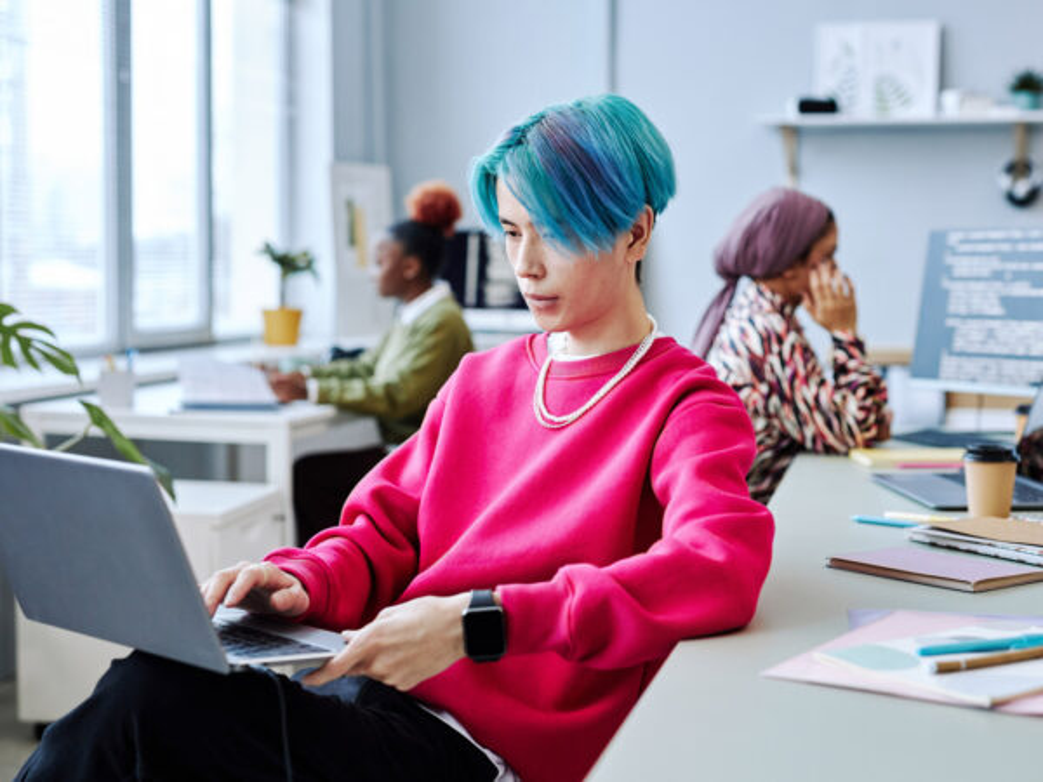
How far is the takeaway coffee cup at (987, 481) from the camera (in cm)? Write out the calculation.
Opposite edges: (989, 443), (989, 518)
Real span parallel to the image plane ≈ 9.6 cm
Span in the image = 518 − 443 = 75 px
Focal length ≈ 1210 px
Depth = focal length × real span ÷ span in the image = 1210 × 9.6 ÷ 75 = 154.9 cm
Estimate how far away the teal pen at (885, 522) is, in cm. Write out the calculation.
Opposite edges: (853, 518), (916, 525)
Real span parallel to the image plane ≈ 8.1 cm
Span in the image = √((916 − 853)² + (525 − 518)²) = 63 px
Depth = focal length × real span ÷ span in the image = 1210 × 8.1 ÷ 63 = 155.6 cm
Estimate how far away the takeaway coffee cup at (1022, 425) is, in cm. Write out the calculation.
Opposite edges: (1023, 404), (1020, 438)
Real span parallel to the image plane ≈ 6.7 cm
Span in the image = √((1023 − 1020)² + (438 − 404)²) = 34 px
Depth = focal length × real span ÷ span in the image = 1210 × 6.7 ÷ 34 = 238.4 cm
